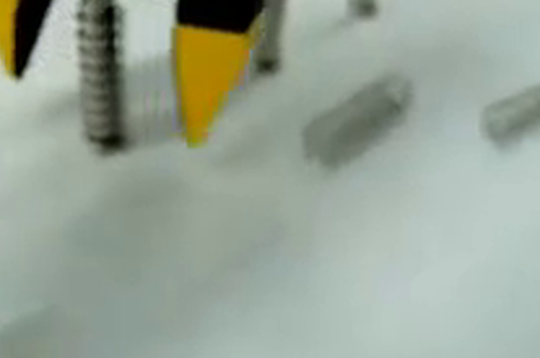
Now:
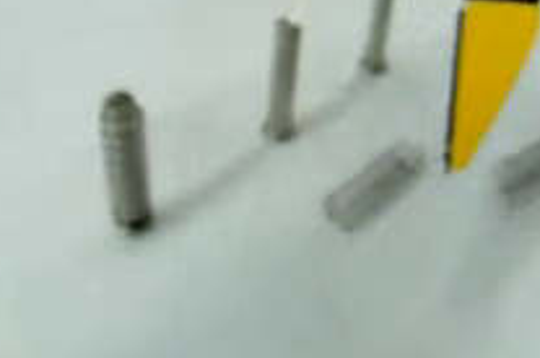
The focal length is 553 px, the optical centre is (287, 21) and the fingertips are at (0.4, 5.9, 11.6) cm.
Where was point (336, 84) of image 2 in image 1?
[325, 20]
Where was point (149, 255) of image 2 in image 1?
[124, 174]
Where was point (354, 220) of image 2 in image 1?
[338, 155]
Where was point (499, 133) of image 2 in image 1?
[485, 82]
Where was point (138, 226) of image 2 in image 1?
[112, 143]
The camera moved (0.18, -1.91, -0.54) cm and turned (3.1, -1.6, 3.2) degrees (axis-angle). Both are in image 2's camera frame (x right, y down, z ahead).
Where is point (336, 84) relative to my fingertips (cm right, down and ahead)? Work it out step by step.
Match in image 1: (325, 20)
Lens distortion: small
Without the rotation = (325, 20) rotated by (-3.1, 1.6, -3.2) degrees = (341, 47)
Disparity in y = 47 - 84 = -37 px
Pixels from centre = 47 - 21 = 26 px
Depth = (focal length * move down - pixels from centre * move ahead) / disparity = (553 * (-1.91) - 26 * (-0.54)) / (-37) = (-1056.23 - (-14.04)) / (-37) = -1042.19 / (-37) = 28.2 cm
Right of the camera = (x - centre x) * depth / focal length = (336 - 287) * 28.2 / 553 = 2.5 cm
Down from the camera = (y - centre y) * depth / focal length = (84 - 21) * 28.2 / 553 = 3.2 cm
From the fingertips = (right, down, depth) - fingertips = (2.5, 3.2, 28.2) - (0.4, 5.9, 11.6) = (2.1, -2.7, 16.6) cm
Between the fingers? no
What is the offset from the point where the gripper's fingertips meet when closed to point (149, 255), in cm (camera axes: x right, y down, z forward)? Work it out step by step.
Match in image 1: (124, 174)
Lens distortion: too large to triangulate
Depth by eye ≈ 18.1 cm
Right of the camera ≈ -4.9 cm
Down from the camera ≈ 8.4 cm
From the fingertips = (right, down, depth) - fingertips = (-4.9, 8.4, 18.1) - (0.4, 5.9, 11.6) = (-5.3, 2.5, 6.5) cm
Between the fingers? no
